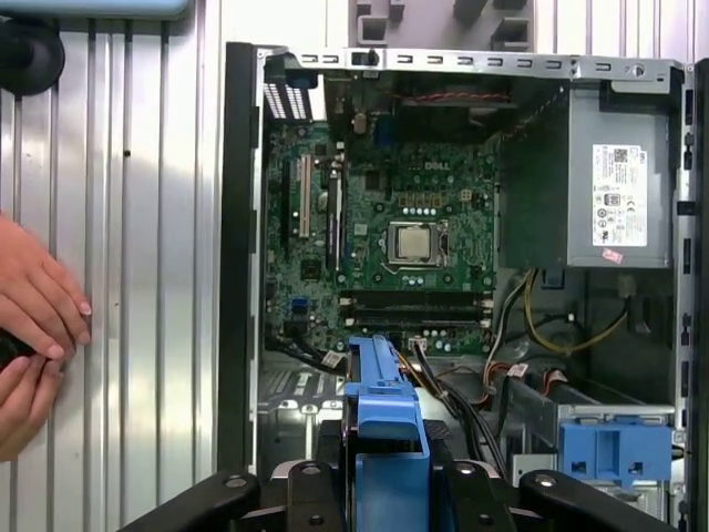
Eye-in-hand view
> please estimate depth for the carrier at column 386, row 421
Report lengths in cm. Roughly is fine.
Roughly 13 centimeters.
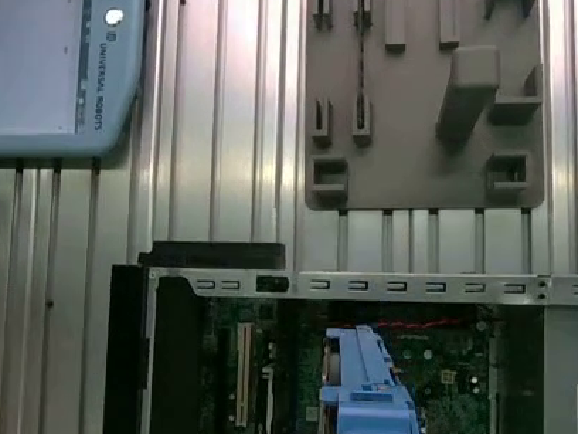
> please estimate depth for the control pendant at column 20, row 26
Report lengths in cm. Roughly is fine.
Roughly 56 centimeters.
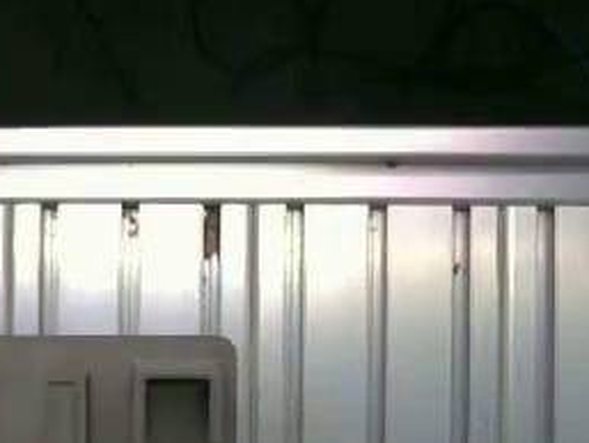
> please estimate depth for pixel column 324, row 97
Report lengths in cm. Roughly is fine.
Roughly 134 centimeters.
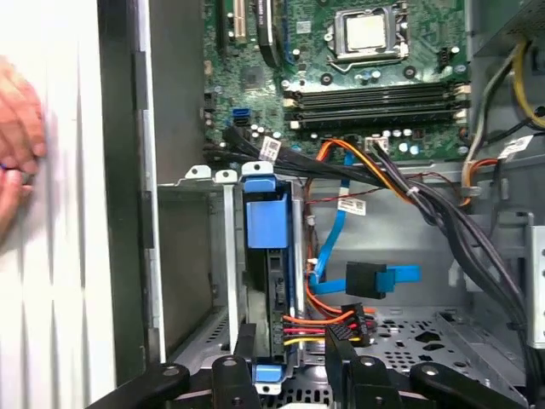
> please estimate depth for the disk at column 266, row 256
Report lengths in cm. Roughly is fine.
Roughly 20 centimeters.
